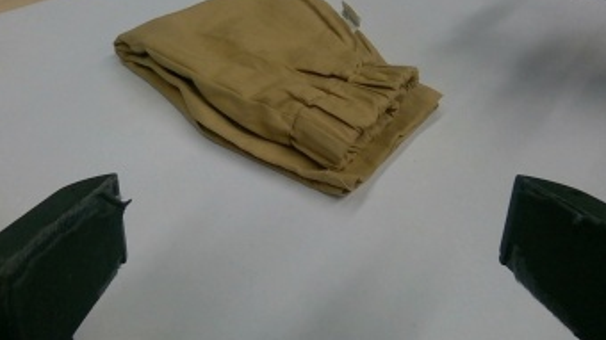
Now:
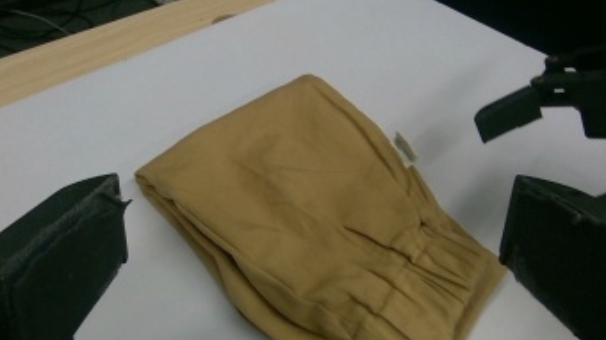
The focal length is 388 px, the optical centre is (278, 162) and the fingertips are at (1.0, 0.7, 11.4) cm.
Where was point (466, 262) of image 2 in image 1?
[394, 74]
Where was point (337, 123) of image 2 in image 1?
[292, 5]
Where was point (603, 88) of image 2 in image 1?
out of view
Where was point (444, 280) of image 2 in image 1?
[374, 86]
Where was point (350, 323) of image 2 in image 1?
[289, 115]
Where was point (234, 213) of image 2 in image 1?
[196, 55]
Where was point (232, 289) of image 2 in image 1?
[192, 107]
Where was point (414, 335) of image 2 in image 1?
[342, 115]
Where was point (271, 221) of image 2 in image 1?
[228, 62]
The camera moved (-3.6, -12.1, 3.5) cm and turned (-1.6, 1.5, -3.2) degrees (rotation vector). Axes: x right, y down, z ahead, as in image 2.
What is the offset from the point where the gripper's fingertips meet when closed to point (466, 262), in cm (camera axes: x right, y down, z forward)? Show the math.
In image 1: (394, 74)
Lens distortion: small
Without the rotation = (394, 74) rotated by (1.6, -1.5, 3.2) degrees = (389, 70)
Disparity in y = 70 - 262 = -192 px
Pixels from centre = 70 - 162 = -92 px
Depth = (focal length · move down - pixels from centre · move ahead) / disparity = (388 · (-12.1) - (-92) · 3.5) / (-192) = (-4694.8 - (-322)) / (-192) = -4372.8 / (-192) = 22.8 cm
Right of the camera = (x - centre x) · depth / focal length = (466 - 278) · 22.8 / 388 = 11.0 cm
Down from the camera = (y - centre y) · depth / focal length = (262 - 162) · 22.8 / 388 = 5.9 cm
From the fingertips = (right, down, depth) - fingertips = (11.0, 5.9, 22.8) - (1.0, 0.7, 11.4) = (10.0, 5.2, 11.4) cm
Would closing now pinch that exact spot? no
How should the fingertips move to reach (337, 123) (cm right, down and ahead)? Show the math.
In image 1: (292, 5)
Lens distortion: small
Without the rotation = (292, 5) rotated by (1.6, -1.5, 3.2) degrees = (291, -7)
Disparity in y = -7 - 123 = -130 px
Pixels from centre = -7 - 162 = -169 px
Depth = (focal length · move down - pixels from centre · move ahead) / disparity = (388 · (-12.1) - (-169) · 3.5) / (-130) = (-4694.8 - (-591.5)) / (-130) = -4103.3 / (-130) = 31.6 cm
Right of the camera = (x - centre x) · depth / focal length = (337 - 278) · 31.6 / 388 = 4.8 cm
Down from the camera = (y - centre y) · depth / focal length = (123 - 162) · 31.6 / 388 = -3.2 cm
From the fingertips = (right, down, depth) - fingertips = (4.8, -3.2, 31.6) - (1.0, 0.7, 11.4) = (3.8, -3.9, 20.2) cm
Would closing now pinch that exact spot? no
